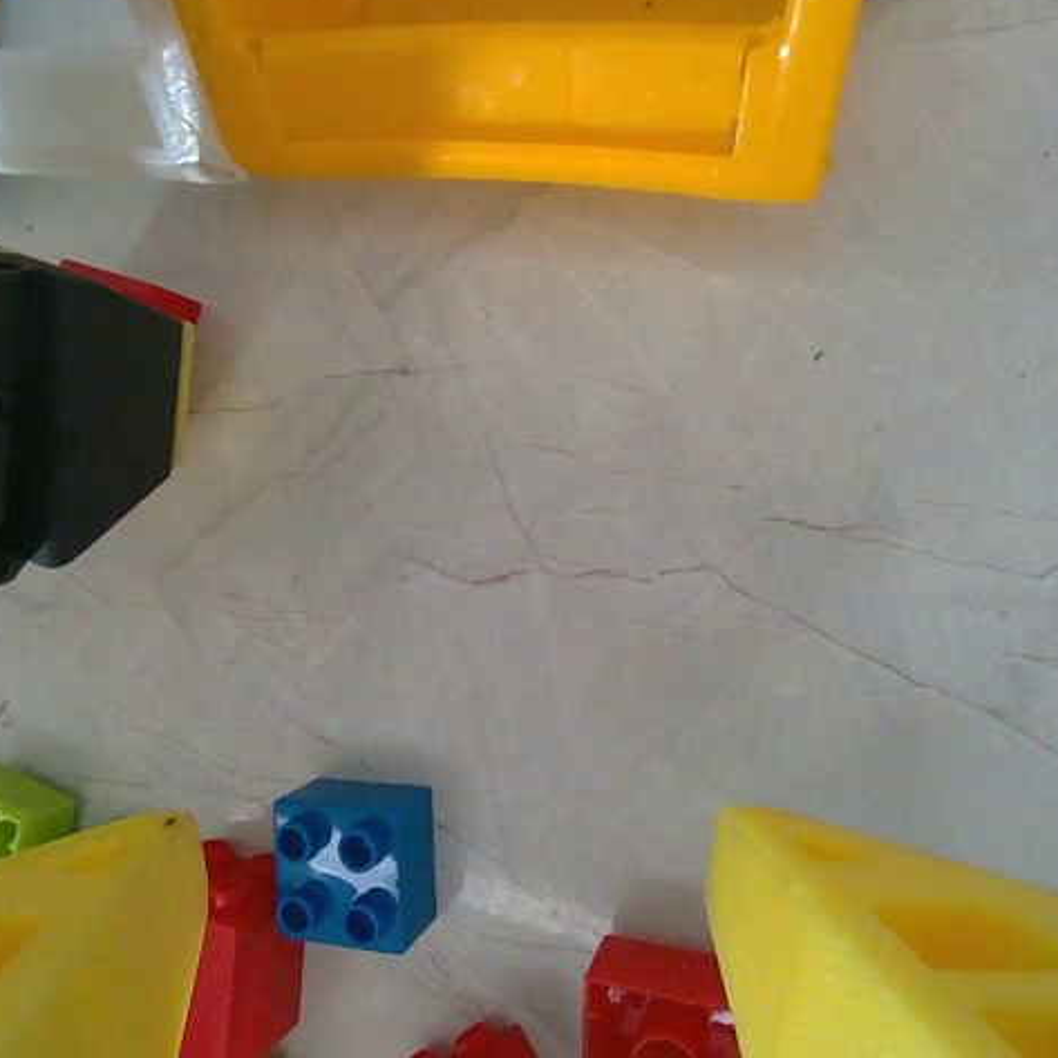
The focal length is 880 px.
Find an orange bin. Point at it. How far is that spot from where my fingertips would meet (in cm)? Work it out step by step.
Where the fingertips would meet: pixel (453, 855), depth ≈ 9.3 cm
Orange bin: pixel (701, 90), depth ≈ 14.8 cm
Forward = object depth - fingertip depth = 14.8 - 9.3 = 5.5 cm
Right of the fingertips ≈ 4.3 cm
Down from the fingertips ≈ -10.9 cm
Total distance = sqrt(forward^2 + right^2 + down^2) = sqrt(5.5^2 + 4.3^2 + (-10.9)^2) = 12.9 cm
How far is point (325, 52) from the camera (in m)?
0.165
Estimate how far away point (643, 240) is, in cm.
18.9
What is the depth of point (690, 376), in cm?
18.5
